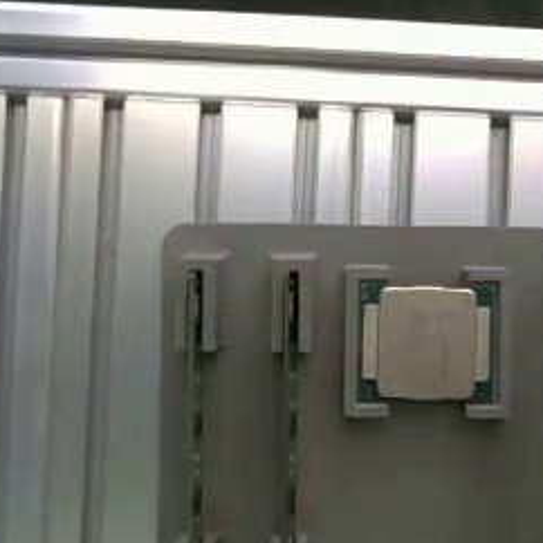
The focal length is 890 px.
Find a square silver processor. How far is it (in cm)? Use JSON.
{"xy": [427, 351], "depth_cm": 34.1}
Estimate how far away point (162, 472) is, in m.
0.352
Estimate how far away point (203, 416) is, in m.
0.351
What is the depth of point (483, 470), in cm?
35.4
